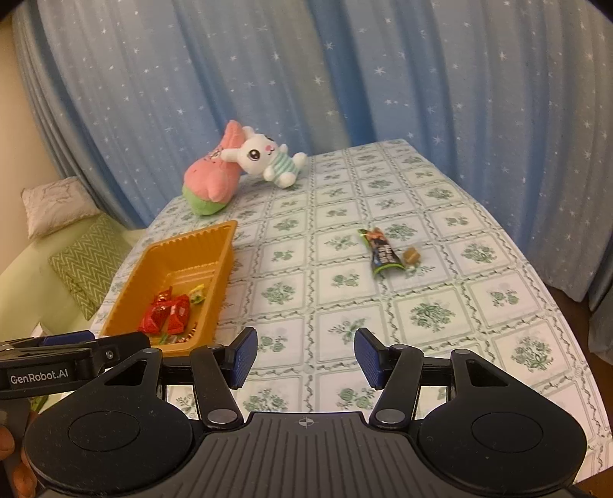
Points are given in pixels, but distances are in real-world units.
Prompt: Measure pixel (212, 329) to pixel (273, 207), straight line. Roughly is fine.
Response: As the crow flies, pixel (212, 329) to pixel (273, 207) is 338 mm.

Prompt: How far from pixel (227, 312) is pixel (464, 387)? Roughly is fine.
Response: The distance separating pixel (464, 387) and pixel (227, 312) is roughly 399 mm.

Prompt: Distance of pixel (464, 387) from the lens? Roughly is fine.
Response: The camera's distance to pixel (464, 387) comes out to 62 mm.

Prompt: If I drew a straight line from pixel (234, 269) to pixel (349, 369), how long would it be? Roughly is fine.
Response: Straight-line distance, pixel (234, 269) to pixel (349, 369): 289 mm.

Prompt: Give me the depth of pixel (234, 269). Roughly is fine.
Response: Relative to the camera, pixel (234, 269) sits at a depth of 504 mm.

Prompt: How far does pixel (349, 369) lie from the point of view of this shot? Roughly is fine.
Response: From where the picture was taken, pixel (349, 369) is about 301 mm away.

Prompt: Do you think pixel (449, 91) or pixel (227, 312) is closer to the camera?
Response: Of pixel (227, 312) and pixel (449, 91), the one nearer the lens is pixel (227, 312).

